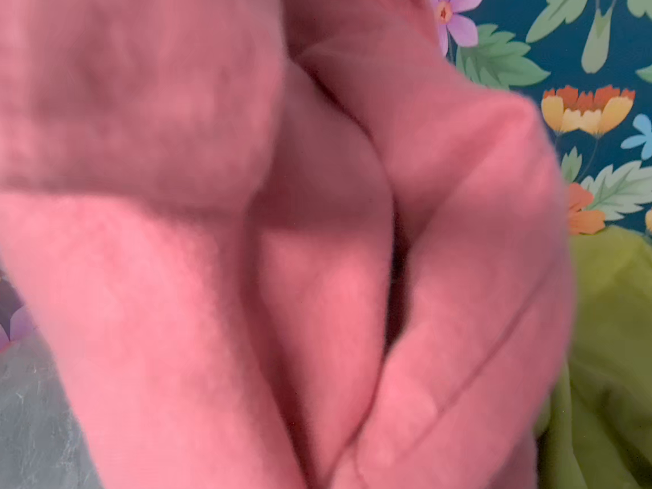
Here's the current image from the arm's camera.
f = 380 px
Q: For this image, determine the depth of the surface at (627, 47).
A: 27.7 centimeters
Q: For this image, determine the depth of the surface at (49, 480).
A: 33.3 centimeters
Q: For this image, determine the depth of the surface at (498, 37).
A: 31.9 centimeters
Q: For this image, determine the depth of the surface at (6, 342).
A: 56.8 centimeters
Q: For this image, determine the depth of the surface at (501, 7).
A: 30.9 centimeters
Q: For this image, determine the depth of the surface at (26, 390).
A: 42.9 centimeters
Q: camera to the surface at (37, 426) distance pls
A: 38.6 centimeters
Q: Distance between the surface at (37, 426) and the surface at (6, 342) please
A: 26.8 centimeters
